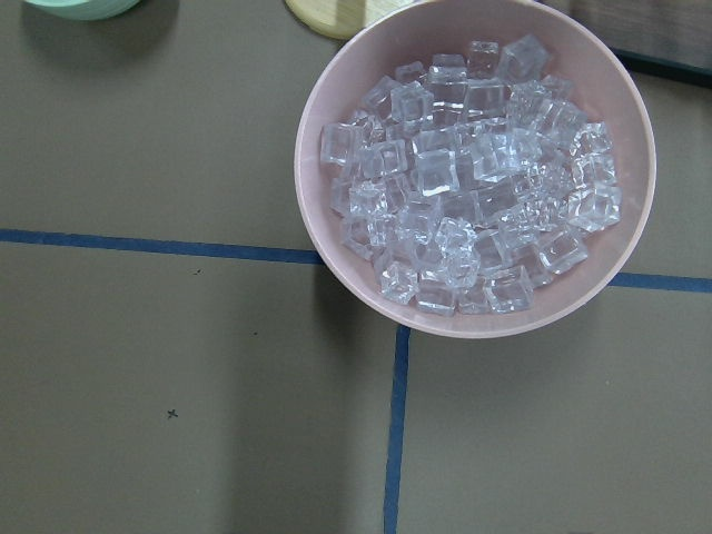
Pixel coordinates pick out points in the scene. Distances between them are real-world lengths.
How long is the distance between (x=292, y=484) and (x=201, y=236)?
198mm

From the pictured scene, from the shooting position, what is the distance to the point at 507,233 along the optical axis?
0.324 m

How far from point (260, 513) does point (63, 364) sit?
0.188m

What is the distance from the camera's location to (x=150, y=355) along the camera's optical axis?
1.285 ft

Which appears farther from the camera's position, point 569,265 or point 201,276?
point 201,276

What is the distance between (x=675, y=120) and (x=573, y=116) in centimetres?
12.2

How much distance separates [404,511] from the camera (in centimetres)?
36.7

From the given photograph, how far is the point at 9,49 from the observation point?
428mm

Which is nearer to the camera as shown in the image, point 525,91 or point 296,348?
point 525,91

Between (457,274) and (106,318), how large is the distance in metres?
0.270

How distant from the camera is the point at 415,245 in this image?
1.076 feet

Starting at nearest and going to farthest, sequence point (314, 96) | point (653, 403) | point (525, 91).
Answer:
point (314, 96)
point (525, 91)
point (653, 403)

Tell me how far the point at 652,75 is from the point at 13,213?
511 millimetres

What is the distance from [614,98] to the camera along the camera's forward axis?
12.11 inches

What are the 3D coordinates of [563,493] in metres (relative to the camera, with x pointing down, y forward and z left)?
(0.161, 0.362, -0.145)

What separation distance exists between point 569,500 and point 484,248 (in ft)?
0.631

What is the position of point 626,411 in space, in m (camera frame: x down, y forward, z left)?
(0.104, 0.365, -0.192)

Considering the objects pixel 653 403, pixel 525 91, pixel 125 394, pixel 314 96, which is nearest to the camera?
pixel 314 96

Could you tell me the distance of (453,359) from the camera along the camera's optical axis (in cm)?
37.7

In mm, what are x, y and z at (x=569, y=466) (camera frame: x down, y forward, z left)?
(143, 364, -150)

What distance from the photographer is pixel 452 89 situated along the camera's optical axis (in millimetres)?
333

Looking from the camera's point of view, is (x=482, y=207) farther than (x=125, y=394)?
No

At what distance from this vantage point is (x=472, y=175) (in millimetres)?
324
